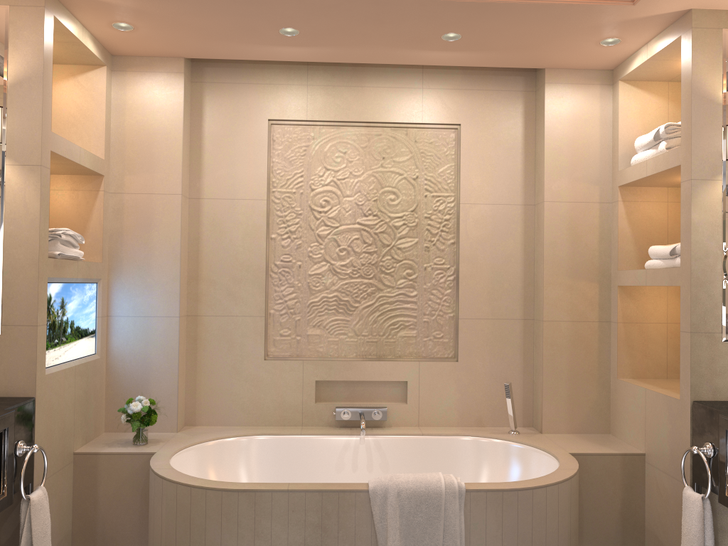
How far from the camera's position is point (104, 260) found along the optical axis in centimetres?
322

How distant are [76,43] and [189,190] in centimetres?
89

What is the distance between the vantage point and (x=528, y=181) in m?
3.53

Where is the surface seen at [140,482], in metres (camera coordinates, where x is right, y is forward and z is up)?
(-1.02, 2.88, -0.96)

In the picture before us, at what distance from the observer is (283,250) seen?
349 cm

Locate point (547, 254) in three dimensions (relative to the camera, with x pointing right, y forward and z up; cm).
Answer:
(98, 338, 10)

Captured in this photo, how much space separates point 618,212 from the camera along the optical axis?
332 centimetres

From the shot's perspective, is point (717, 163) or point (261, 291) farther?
point (261, 291)

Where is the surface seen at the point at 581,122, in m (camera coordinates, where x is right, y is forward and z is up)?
(1.17, 3.40, 0.81)

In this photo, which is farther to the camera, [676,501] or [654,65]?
[654,65]

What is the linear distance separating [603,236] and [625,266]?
201mm

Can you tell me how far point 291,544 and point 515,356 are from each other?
5.52 feet

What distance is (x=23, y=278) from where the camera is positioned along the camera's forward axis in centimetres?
251

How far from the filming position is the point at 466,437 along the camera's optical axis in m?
3.32

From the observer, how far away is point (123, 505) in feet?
9.45

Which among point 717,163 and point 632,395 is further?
point 632,395

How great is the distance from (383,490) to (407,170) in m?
1.81

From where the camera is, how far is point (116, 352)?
10.7 ft

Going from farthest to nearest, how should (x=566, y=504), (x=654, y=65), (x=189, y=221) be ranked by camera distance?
1. (x=189, y=221)
2. (x=654, y=65)
3. (x=566, y=504)

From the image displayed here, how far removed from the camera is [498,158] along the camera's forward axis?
3.53 metres

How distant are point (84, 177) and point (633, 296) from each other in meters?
2.90

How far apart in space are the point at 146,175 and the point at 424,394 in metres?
1.89

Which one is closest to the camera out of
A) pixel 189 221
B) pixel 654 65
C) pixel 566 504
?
pixel 566 504
